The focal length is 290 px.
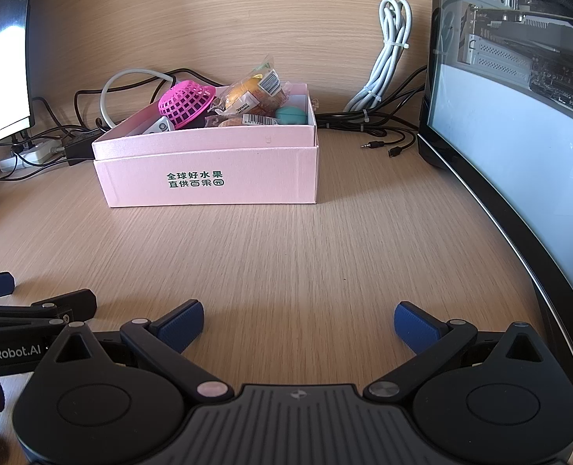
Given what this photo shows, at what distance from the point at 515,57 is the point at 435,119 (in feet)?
0.497

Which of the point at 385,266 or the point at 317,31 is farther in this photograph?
the point at 317,31

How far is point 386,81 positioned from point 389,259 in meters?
0.266

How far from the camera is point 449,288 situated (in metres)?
0.157

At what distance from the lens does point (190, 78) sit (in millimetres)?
366

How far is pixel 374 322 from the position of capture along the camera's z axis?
143 mm

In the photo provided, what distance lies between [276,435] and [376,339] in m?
0.104

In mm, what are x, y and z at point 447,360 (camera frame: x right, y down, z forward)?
(42, 34, 63)

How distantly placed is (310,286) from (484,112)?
8.37 inches

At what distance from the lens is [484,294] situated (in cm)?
15.1

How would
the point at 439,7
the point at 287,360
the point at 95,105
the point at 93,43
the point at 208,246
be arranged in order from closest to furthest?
1. the point at 287,360
2. the point at 208,246
3. the point at 439,7
4. the point at 93,43
5. the point at 95,105

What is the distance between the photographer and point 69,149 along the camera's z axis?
0.335m

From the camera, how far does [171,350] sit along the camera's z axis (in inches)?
2.83

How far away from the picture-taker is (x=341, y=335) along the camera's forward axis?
138mm

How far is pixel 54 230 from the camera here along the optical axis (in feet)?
0.713

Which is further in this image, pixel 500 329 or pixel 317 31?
pixel 317 31

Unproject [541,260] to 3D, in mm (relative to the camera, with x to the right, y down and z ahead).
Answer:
(161, 17, 131)
